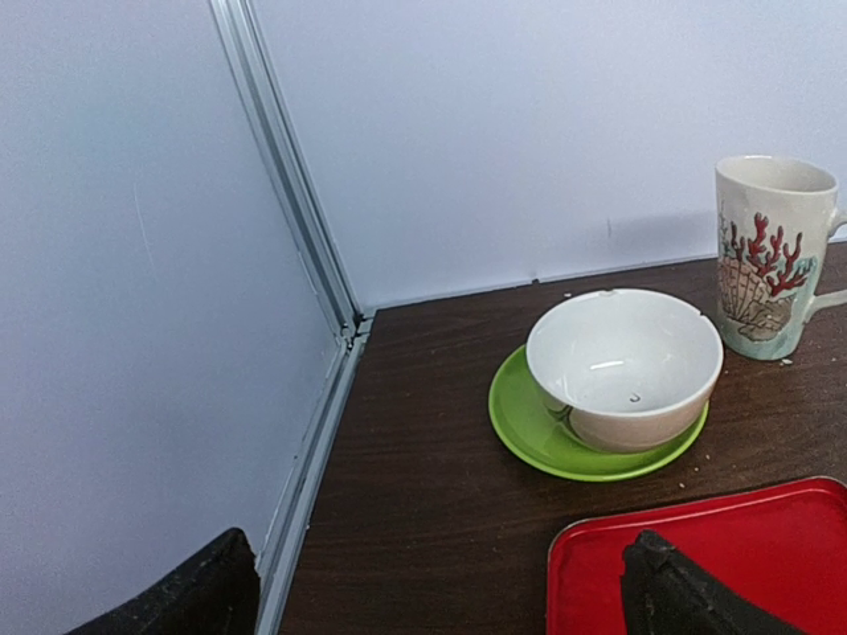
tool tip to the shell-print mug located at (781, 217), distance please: 27.5 centimetres.
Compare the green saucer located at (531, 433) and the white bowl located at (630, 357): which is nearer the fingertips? The green saucer.
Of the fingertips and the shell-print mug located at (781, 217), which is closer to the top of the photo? The shell-print mug located at (781, 217).
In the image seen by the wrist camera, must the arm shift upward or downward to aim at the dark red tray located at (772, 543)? Down.
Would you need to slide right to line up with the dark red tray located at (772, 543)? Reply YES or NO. YES.
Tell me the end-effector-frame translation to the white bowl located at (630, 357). 13.2 centimetres to the right / 4.9 centimetres down / 19.2 centimetres forward.
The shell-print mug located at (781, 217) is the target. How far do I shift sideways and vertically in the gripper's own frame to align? 21.3 centimetres to the right / 6.3 centimetres up.
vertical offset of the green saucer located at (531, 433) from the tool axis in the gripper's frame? 8.9 centimetres down.
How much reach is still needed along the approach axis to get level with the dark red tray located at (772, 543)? 4.9 centimetres.
